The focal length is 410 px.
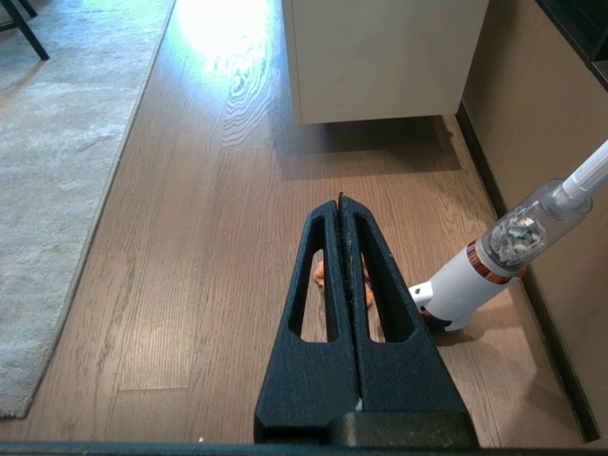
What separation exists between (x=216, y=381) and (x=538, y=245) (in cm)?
54.8

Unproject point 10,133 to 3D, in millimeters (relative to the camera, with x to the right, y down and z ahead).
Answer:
(-841, -271, 1150)

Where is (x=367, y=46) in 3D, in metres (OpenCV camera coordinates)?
(0.124, -0.358, 0.800)

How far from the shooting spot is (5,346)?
757 mm

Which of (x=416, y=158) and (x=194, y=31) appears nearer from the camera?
(x=416, y=158)

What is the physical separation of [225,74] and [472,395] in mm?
1110

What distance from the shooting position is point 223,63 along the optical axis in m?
1.32

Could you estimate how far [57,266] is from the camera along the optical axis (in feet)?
2.84

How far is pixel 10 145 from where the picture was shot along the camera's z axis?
1116 millimetres

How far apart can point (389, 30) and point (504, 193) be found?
15.86 inches

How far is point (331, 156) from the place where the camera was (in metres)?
1.03

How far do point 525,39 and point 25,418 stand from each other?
3.633 ft

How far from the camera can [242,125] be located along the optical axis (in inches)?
44.19

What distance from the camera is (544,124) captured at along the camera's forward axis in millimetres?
687

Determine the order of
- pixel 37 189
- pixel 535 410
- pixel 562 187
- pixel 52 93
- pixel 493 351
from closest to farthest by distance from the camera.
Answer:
pixel 562 187, pixel 535 410, pixel 493 351, pixel 37 189, pixel 52 93

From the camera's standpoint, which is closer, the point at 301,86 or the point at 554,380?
the point at 554,380

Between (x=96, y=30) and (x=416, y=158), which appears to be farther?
(x=96, y=30)

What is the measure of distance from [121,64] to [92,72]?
3.84 inches

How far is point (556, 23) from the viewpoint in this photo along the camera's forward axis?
63.4 centimetres

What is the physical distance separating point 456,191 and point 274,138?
48.1cm

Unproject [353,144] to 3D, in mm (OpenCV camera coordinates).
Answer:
(127, -217, 1056)

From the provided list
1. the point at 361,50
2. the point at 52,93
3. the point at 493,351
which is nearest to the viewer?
the point at 493,351

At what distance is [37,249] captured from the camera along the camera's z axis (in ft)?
2.94
